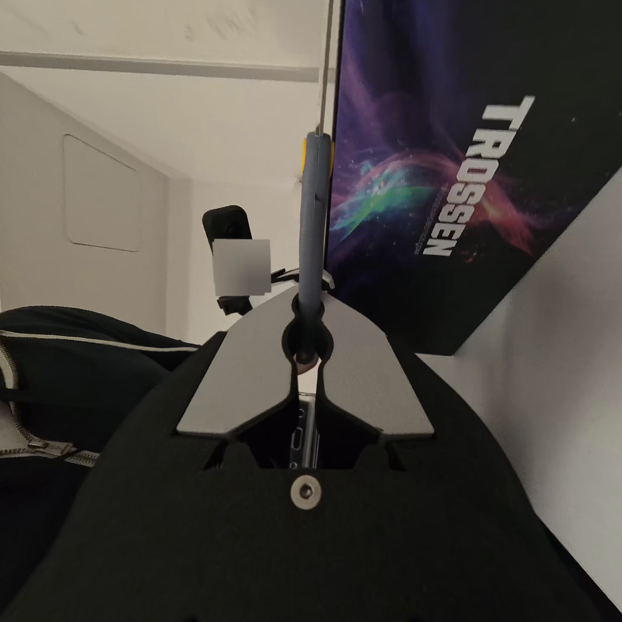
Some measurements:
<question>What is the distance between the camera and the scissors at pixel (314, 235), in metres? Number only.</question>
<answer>0.13</answer>
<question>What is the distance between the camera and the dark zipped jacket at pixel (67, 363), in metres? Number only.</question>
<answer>0.28</answer>
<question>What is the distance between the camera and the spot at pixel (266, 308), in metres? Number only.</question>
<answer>0.11</answer>
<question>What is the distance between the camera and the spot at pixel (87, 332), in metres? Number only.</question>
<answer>0.33</answer>
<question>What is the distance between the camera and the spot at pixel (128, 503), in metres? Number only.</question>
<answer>0.05</answer>
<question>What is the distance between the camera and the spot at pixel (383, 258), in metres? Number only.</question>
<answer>0.29</answer>
